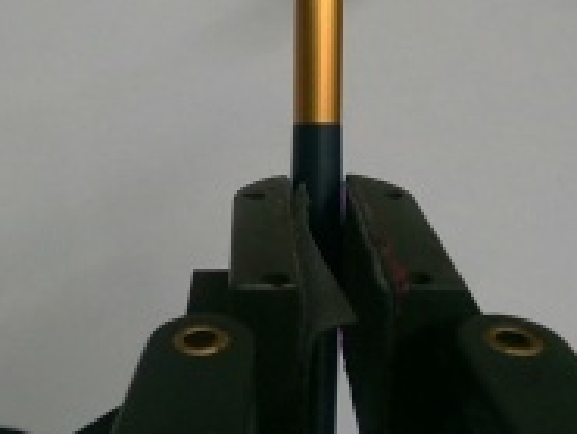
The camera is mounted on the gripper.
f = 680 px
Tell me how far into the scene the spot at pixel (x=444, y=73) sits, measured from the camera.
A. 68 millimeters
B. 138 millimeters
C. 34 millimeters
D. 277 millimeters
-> D
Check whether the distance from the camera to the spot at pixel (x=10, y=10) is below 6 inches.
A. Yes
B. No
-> B
